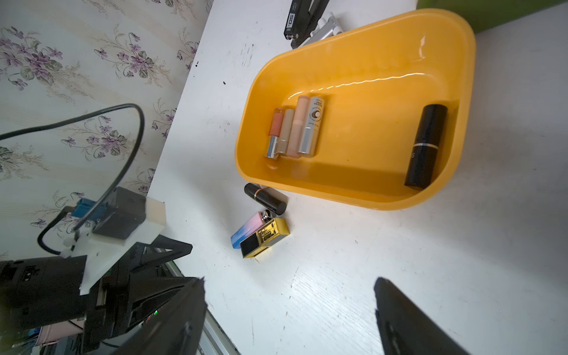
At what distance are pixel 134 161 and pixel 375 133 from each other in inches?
27.59

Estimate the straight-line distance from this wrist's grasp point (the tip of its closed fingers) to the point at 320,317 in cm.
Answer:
17.0

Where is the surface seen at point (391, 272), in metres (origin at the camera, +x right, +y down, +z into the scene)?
(0.104, 0.088, 0.196)

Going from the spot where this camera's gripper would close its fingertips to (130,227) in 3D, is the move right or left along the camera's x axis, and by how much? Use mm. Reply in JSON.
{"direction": "left", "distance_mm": 137}

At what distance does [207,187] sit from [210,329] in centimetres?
23.5

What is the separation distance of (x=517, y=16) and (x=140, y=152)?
0.810 metres

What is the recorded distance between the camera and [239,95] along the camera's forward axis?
1.383 ft

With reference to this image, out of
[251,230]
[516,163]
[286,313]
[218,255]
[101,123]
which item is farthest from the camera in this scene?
[101,123]

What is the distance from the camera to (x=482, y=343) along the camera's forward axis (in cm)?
15.2

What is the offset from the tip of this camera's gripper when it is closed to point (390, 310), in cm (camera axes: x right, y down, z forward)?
(4.3, 0.2, -1.2)

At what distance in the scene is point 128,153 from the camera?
1.998 ft

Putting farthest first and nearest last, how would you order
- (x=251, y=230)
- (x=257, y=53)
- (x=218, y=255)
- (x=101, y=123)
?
(x=101, y=123), (x=257, y=53), (x=218, y=255), (x=251, y=230)

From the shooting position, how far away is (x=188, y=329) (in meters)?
0.083

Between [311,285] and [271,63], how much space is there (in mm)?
274

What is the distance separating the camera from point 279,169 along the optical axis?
306 millimetres

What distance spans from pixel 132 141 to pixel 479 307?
79.4cm

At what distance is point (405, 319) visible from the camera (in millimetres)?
72

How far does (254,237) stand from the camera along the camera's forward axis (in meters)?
0.281

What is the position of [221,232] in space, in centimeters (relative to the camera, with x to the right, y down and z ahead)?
(-11.5, 9.6, 35.9)

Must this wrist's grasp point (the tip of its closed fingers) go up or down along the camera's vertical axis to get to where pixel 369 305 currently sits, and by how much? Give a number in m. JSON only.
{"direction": "down", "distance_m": 0.071}

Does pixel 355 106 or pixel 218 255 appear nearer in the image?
pixel 355 106

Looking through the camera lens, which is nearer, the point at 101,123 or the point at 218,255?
the point at 218,255

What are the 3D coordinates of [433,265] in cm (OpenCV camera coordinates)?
(13.3, 7.4, 17.8)

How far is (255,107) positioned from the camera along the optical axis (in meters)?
0.294

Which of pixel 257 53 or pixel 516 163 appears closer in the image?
pixel 516 163

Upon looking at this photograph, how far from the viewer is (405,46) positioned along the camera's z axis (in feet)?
0.645

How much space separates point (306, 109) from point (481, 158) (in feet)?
0.630
